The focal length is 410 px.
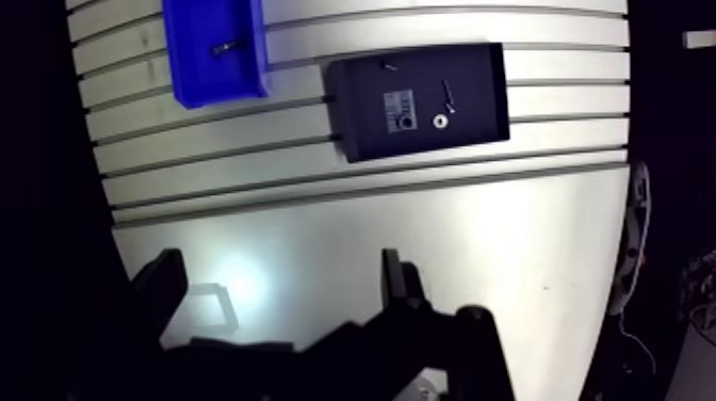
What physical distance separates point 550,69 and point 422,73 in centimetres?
18.2

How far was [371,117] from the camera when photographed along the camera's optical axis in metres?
0.495

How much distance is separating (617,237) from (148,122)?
28.64 inches

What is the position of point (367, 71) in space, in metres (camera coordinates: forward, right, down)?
(0.474, 0.016, -0.168)

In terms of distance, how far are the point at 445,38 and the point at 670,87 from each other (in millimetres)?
1579

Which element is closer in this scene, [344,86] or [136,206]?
[344,86]

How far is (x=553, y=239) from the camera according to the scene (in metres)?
0.566

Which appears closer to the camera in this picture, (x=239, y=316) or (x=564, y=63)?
(x=564, y=63)

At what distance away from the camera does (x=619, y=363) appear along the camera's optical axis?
1979 millimetres

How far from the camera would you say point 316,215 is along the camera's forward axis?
541 mm

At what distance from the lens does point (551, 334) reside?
0.634 meters

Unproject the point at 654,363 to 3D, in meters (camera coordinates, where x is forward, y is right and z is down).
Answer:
(1.949, 1.920, 0.966)

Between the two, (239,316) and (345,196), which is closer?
(345,196)

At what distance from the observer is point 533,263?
580 millimetres

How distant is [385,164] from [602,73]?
0.347 metres

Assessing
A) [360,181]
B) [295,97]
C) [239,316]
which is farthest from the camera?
[239,316]

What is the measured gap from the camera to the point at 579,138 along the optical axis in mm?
518

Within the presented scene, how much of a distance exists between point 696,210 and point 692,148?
35.2cm

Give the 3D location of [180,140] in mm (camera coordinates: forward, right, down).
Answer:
(502, -230, -95)

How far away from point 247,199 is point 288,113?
13.0 centimetres

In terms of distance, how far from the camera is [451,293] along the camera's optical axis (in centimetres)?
59.2

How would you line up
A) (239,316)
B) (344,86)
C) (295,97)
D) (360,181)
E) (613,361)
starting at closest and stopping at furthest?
(344,86)
(295,97)
(360,181)
(239,316)
(613,361)

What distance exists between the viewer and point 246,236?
54.7 centimetres
